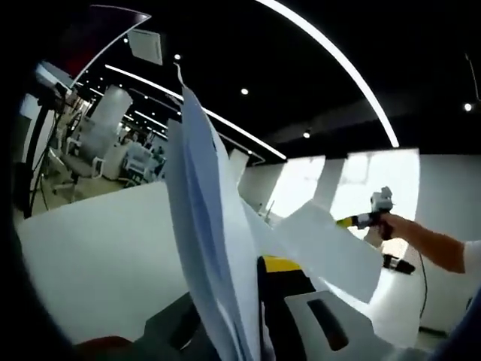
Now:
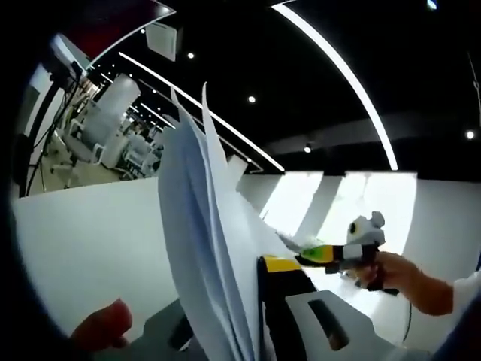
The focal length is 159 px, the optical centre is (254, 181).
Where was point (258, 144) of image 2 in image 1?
[257, 136]
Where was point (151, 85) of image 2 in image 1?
[142, 92]
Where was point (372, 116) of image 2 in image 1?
[368, 97]
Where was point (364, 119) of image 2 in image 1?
[360, 101]
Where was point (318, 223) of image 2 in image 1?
[325, 208]
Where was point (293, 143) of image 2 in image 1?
[292, 130]
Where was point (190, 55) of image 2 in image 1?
[177, 56]
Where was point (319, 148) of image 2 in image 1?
[318, 132]
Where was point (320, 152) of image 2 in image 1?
[320, 136]
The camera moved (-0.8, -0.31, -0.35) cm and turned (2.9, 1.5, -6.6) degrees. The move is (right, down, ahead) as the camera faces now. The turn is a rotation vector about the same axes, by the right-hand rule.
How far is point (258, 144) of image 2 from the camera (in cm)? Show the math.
In image 1: (257, 136)
Lens distortion: small
With the camera's turn undone = (257, 136) rotated by (-2.9, -1.5, 6.6) degrees = (257, 145)
Parallax in x = 257 − 258 = -1 px, too small to triangulate
Depth ≈ 467.5 cm
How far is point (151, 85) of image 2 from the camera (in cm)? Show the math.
In image 1: (142, 92)
Lens distortion: too large to triangulate
Depth ≈ 398.9 cm
